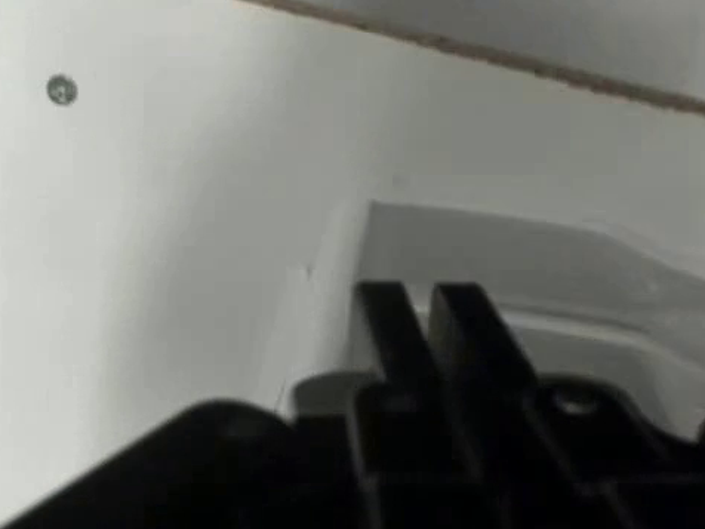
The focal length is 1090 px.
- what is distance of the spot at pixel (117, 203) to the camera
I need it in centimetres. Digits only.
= 27.9
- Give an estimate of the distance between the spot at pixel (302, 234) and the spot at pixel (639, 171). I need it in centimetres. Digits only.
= 8.1
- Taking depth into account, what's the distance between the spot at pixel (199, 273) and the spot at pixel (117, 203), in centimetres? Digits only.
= 2.8
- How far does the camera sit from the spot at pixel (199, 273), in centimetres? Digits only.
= 28.6
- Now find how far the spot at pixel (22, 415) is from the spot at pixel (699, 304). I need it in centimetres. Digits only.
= 18.7
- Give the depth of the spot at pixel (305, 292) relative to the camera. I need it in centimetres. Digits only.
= 28.6
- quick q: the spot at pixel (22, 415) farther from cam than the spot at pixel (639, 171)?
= Yep
